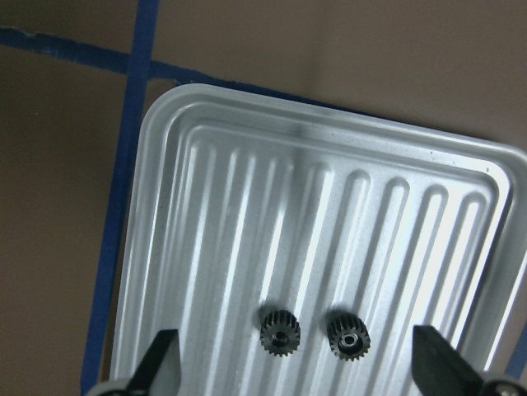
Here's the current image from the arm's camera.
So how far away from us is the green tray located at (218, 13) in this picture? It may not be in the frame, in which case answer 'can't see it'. can't see it
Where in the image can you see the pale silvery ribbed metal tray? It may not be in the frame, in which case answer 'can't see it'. (248, 199)
